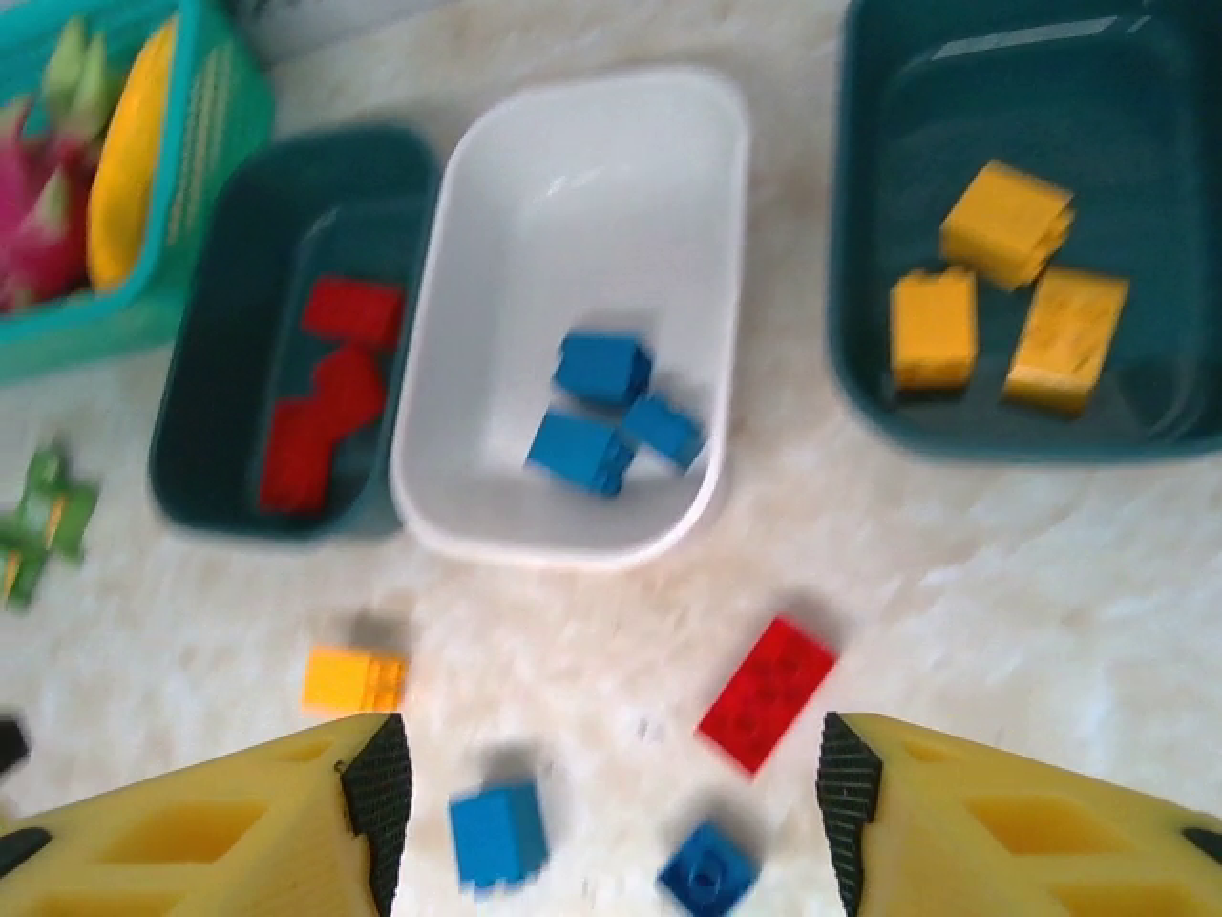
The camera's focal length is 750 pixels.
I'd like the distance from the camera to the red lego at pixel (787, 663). About 32.3 cm.
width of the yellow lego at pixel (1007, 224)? About 4.6 cm.
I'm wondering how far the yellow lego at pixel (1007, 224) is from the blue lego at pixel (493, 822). About 34.9 cm.
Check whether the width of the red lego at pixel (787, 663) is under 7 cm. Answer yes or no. Yes.
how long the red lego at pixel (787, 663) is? About 6.0 cm.
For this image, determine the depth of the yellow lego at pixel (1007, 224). About 32.2 cm.
